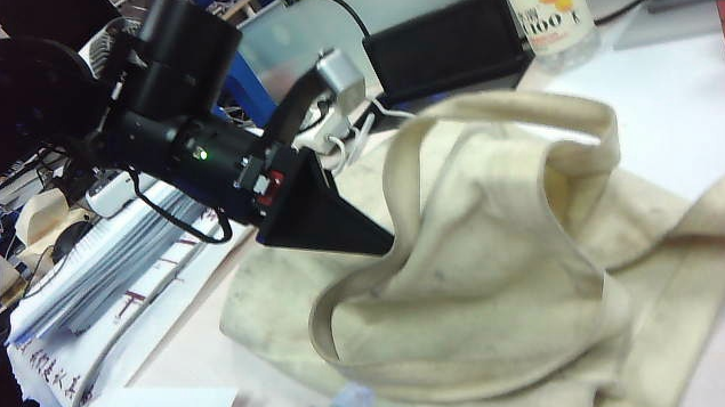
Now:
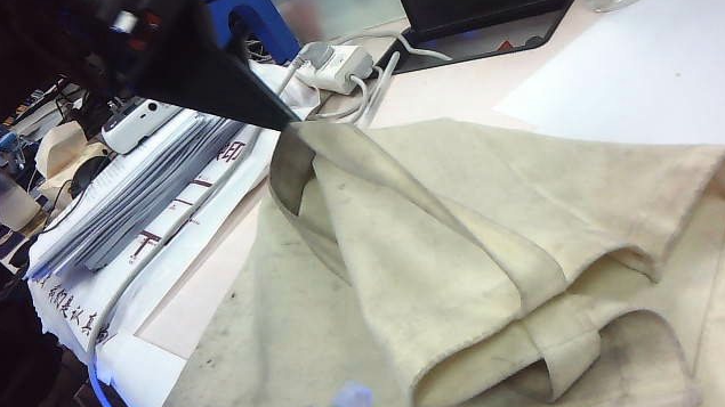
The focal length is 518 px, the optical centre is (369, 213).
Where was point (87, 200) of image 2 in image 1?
[70, 263]
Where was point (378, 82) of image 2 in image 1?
[355, 141]
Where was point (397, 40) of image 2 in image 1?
[372, 103]
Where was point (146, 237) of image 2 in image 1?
[131, 297]
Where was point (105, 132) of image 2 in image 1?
[90, 197]
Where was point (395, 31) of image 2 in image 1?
[369, 95]
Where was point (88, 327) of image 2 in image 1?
[71, 390]
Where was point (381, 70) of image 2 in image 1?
[358, 130]
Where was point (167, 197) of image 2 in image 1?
[151, 257]
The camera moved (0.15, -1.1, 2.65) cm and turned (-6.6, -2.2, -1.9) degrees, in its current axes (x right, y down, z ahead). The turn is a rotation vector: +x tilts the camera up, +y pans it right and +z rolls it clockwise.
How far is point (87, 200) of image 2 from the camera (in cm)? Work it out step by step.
Match in image 1: (70, 263)
Lens distortion: small
Corrected for the turn = (70, 263) rotated by (6.6, 2.2, 1.9) degrees = (96, 193)
Parallax in x = 96 - 87 = 9 px, too small to triangulate
Estimated depth ≈ 74.4 cm
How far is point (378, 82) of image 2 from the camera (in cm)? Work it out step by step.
Match in image 1: (355, 141)
Lens distortion: small
Corrected for the turn = (355, 141) rotated by (6.6, 2.2, 1.9) degrees = (378, 79)
Parallax in y = 79 - 82 = -3 px, too small to triangulate
Estimated depth ≈ 65.9 cm
